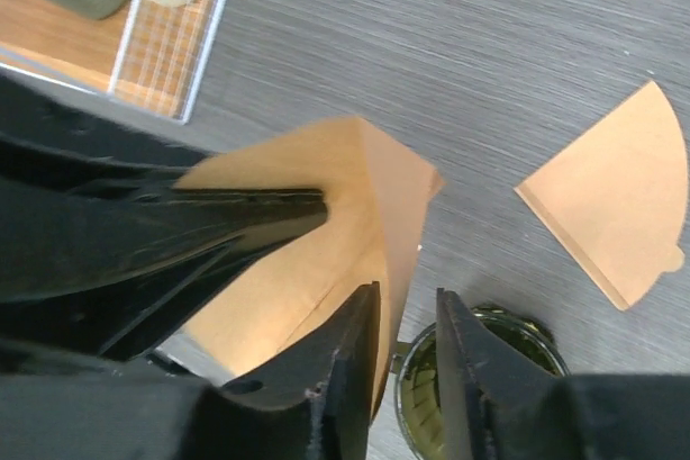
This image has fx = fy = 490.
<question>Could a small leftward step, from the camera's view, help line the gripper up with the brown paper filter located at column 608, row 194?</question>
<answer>no</answer>
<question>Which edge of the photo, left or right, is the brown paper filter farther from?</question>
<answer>left</answer>
